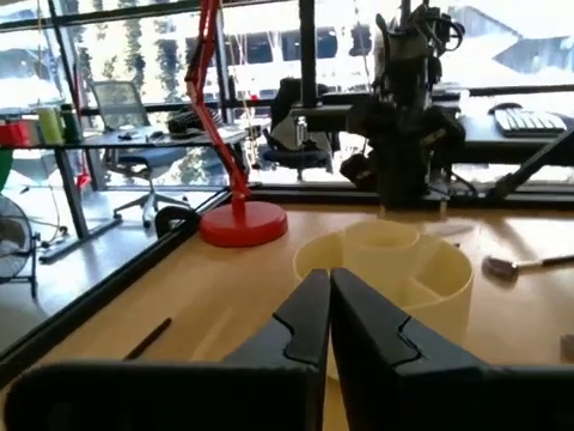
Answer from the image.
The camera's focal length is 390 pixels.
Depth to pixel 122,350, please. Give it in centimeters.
37.9 centimeters.
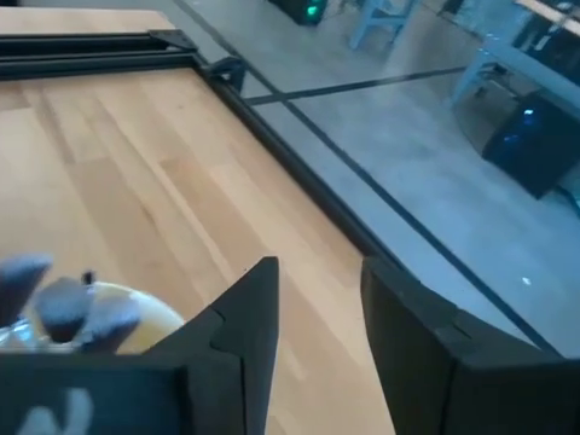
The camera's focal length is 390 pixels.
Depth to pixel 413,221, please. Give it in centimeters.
204.2 centimeters.
